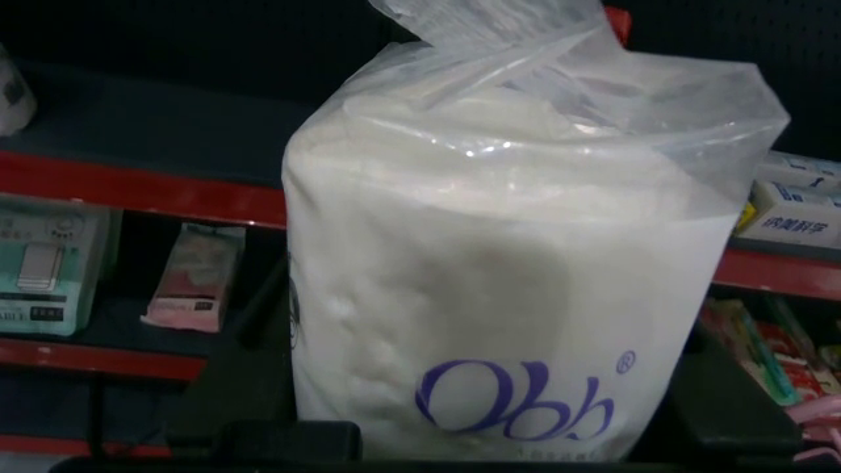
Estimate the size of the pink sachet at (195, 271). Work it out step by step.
True span ~ 19.2 cm
Edges: (179, 327), (208, 227)
Span in the image = sqrt((208 - 179)**2 + (327 - 227)**2) = 104 px
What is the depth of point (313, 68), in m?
0.51
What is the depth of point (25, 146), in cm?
37.7
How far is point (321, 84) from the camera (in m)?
0.50
